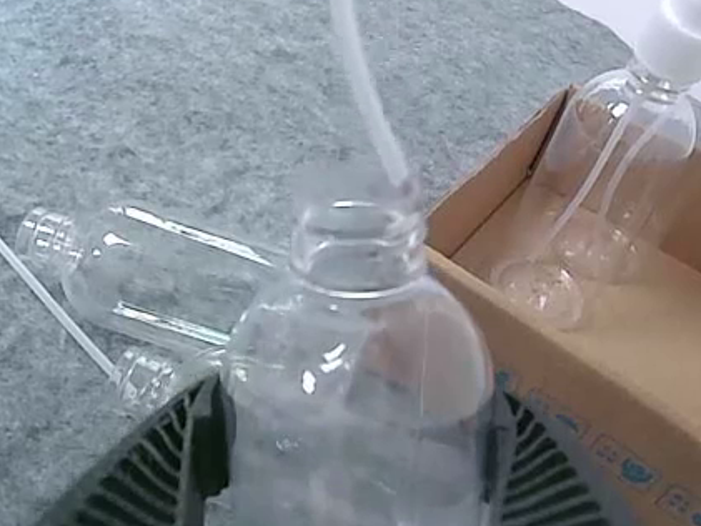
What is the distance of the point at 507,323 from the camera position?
216 mm

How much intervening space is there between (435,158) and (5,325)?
0.671 ft

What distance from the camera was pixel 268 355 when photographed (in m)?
0.119

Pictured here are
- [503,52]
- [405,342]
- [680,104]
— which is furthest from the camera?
[503,52]

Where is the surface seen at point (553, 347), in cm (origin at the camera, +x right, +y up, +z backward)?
(5.7, -2.4, -21.0)

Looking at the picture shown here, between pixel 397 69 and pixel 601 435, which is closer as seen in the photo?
pixel 601 435

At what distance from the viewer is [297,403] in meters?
0.118

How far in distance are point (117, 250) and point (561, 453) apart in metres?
0.204

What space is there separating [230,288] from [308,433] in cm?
15.8

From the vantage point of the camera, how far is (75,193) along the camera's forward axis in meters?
0.289

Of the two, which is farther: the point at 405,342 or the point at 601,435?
the point at 601,435

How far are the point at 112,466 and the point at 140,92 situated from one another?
0.890ft

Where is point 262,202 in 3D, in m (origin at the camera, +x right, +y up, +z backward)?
(-0.036, 0.025, -0.308)

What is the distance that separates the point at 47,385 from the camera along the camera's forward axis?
0.230 m

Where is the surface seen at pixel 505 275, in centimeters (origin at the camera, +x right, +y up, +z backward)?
(6.3, -0.5, -30.5)

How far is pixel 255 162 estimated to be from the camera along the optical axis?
0.326m

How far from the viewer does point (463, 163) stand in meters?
0.363

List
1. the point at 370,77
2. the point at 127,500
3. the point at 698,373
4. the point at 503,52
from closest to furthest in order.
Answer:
the point at 127,500 < the point at 698,373 < the point at 370,77 < the point at 503,52

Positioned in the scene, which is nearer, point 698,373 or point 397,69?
point 698,373

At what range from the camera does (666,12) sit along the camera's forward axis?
8.44 inches

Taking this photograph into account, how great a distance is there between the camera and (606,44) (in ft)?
1.632

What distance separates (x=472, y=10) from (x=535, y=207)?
240 millimetres
